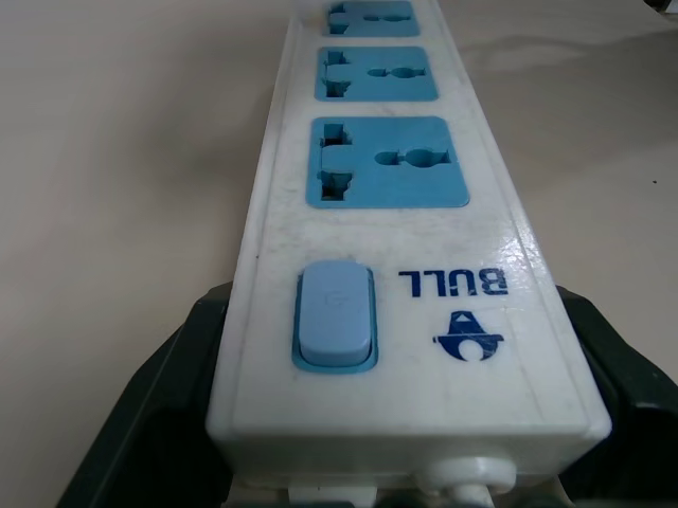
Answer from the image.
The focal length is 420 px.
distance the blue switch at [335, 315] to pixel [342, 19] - 4.5 in
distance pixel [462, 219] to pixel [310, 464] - 1.9 in
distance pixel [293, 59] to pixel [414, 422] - 4.2 in
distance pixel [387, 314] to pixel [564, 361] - 1.0 in
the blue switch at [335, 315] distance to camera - 2.4 in
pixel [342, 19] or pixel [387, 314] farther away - pixel [342, 19]
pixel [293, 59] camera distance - 4.8 in
